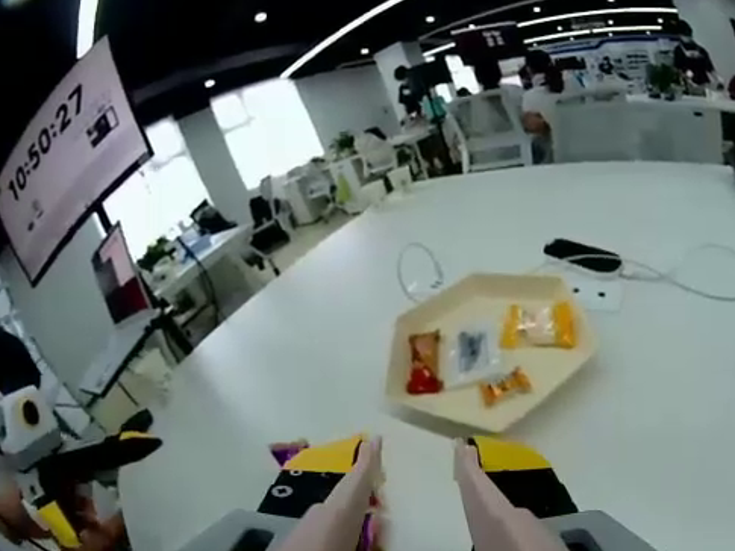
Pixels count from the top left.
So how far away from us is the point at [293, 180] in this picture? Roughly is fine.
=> Roughly 4.51 meters
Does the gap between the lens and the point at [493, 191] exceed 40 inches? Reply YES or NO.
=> NO
